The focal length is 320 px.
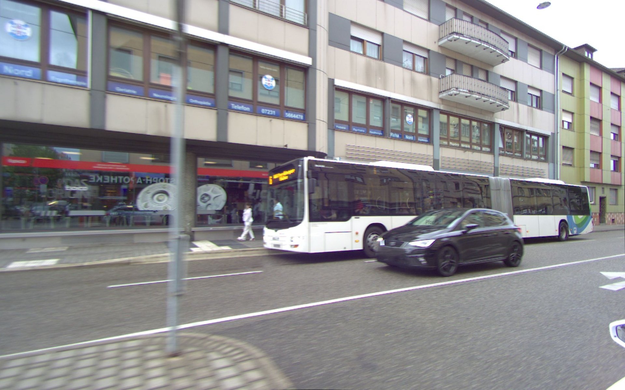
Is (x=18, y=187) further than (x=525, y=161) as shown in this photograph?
No

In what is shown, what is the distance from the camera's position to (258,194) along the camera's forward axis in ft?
43.4

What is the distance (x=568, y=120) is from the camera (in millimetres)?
27588

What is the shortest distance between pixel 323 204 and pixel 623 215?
1592 inches

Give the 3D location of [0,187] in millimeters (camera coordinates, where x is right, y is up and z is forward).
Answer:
(-9105, 281, 9272)

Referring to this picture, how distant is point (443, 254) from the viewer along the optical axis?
668 cm

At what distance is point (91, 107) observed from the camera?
9.24m

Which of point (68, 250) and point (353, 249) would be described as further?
point (68, 250)

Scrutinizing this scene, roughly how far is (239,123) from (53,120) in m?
5.25

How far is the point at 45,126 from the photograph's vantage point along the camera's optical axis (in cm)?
870

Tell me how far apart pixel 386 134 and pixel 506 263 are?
9517 mm

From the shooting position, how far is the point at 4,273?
7497mm

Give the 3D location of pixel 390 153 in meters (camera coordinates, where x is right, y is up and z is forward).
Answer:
(3.94, 2.19, 16.80)

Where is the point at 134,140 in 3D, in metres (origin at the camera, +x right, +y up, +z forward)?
(-5.98, 1.80, 10.62)

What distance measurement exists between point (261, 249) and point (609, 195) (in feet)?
125

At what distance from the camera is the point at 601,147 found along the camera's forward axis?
30.0 m

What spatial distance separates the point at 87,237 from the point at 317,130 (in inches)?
347

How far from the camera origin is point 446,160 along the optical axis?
19091 millimetres

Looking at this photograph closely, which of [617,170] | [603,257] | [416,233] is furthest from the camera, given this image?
[617,170]

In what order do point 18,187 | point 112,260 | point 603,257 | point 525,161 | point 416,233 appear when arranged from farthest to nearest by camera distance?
1. point 525,161
2. point 18,187
3. point 603,257
4. point 112,260
5. point 416,233

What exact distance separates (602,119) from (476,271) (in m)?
33.6

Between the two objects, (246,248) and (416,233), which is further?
(246,248)

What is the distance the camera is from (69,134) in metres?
9.58
